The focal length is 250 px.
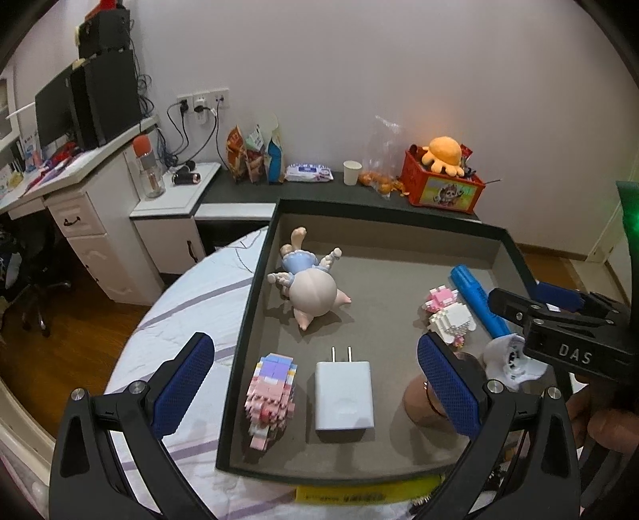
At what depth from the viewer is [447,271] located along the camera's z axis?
261mm

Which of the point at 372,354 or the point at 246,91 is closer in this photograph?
the point at 372,354

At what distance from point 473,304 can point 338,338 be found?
15.1 cm

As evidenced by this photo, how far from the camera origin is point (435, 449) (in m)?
0.135

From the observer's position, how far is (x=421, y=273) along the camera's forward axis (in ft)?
0.846

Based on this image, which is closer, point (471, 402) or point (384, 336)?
point (471, 402)

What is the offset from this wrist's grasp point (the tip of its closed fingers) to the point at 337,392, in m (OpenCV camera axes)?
(0.017, 0.053, 0.021)

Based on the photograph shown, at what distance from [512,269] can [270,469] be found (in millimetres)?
317

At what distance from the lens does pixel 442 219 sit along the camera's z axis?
24.3cm

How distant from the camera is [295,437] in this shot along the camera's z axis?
0.479 feet

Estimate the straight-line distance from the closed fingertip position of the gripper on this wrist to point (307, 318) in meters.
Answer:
0.067

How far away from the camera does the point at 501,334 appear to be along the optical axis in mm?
192

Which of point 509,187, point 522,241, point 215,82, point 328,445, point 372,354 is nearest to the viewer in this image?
point 328,445

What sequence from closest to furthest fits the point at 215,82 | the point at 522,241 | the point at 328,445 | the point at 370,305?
the point at 328,445
the point at 370,305
the point at 215,82
the point at 522,241

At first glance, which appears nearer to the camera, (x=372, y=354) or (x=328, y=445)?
(x=328, y=445)

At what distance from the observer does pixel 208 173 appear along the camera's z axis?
95.5cm

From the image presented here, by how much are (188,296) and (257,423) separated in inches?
6.11

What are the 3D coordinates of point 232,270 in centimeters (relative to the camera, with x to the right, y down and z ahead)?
(-8.6, 0.7, 24.9)

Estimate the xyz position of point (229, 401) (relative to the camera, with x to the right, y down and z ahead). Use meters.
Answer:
(-0.047, 0.077, 0.115)

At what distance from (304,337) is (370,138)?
968 millimetres

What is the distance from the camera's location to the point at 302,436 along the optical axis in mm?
146

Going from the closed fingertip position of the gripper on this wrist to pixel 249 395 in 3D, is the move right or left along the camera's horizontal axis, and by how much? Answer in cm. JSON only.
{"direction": "left", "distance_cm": 3.6}

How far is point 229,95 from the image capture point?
31.65 inches

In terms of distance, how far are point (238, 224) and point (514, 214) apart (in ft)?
5.287

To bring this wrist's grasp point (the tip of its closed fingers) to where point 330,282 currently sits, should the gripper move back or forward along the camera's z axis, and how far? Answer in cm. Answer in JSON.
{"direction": "forward", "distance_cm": 6.9}

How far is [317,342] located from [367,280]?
8.6 cm

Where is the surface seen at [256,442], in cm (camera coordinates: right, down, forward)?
(-3.4, 10.5, 11.4)
